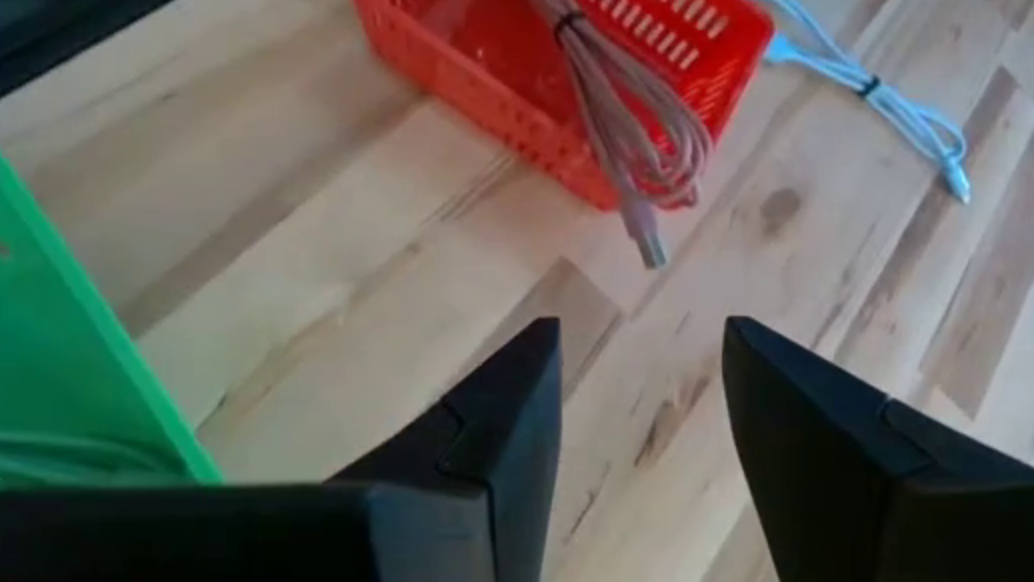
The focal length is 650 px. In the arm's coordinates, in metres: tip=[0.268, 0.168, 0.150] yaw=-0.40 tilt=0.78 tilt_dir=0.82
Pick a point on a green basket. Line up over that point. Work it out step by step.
Green basket: pixel (47, 377)
Spot straight below the gripper: (480, 419)
Gap right in the picture ~ -0.138 m
Gap up in the picture ~ 0.006 m
Picture right, in the arm's axes = (cos(yaw), sin(yaw)) = (cos(-0.40), sin(-0.40)) = (0.921, -0.389)
Picture up, in the arm's axes = (-sin(yaw), cos(yaw)) = (0.389, 0.921)
Move = gap right * picture right + gap up * picture up = -0.138 * (0.921, -0.389) + 0.006 * (0.389, 0.921) = (-0.125, 0.059) m
Goal = tip + move = (0.268, 0.168) + (-0.125, 0.059) = (0.143, 0.227) m
Length of the move = sqrt((-0.125)**2 + 0.059**2) = 0.138 m
Lined up already (within 0.02 m)? 0.138 >= 0.02, so no
